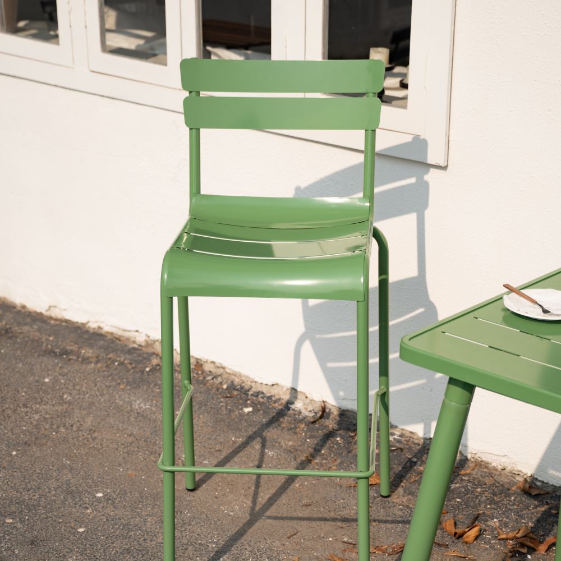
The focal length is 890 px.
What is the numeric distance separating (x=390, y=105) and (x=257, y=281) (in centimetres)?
98

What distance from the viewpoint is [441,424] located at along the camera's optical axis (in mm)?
1500

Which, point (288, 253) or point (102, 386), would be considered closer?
point (288, 253)

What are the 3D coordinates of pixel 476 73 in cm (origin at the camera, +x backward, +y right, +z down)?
(-239, 53, -56)

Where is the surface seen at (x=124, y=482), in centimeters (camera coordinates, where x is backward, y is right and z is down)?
(-266, -47, 61)

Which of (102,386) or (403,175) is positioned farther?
(102,386)

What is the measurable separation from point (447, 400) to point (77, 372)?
2.12 meters

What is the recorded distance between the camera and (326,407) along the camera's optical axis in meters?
3.03

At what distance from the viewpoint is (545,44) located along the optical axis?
2.26 m

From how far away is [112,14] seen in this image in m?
3.36

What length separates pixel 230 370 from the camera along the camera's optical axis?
128 inches

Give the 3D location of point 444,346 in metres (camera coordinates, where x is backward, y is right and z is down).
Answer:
(-1.48, 0.27, 0.11)

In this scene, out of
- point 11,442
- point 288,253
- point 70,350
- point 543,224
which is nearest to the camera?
point 288,253

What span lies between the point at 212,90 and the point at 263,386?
1276 mm

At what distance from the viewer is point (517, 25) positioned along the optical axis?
2.29 metres

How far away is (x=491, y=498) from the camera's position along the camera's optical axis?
2562 millimetres

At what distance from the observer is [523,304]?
1.65m

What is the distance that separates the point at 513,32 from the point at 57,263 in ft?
6.97

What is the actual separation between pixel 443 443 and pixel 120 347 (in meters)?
2.21

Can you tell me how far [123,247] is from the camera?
11.3 feet

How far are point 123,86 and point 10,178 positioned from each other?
80 cm

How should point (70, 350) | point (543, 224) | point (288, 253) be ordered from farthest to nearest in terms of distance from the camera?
point (70, 350), point (543, 224), point (288, 253)

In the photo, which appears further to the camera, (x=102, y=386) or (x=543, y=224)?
(x=102, y=386)
